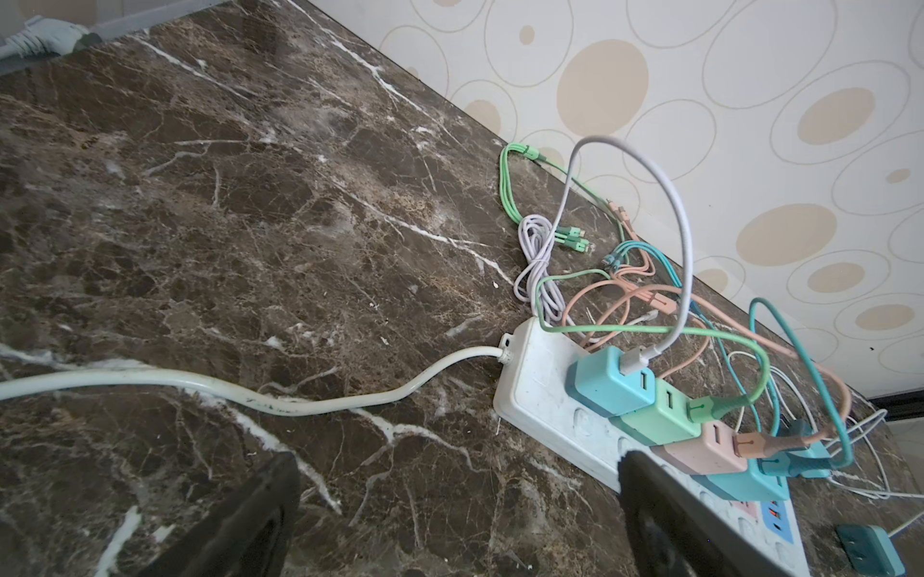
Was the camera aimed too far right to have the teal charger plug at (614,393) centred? no
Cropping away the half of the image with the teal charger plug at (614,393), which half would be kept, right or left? left
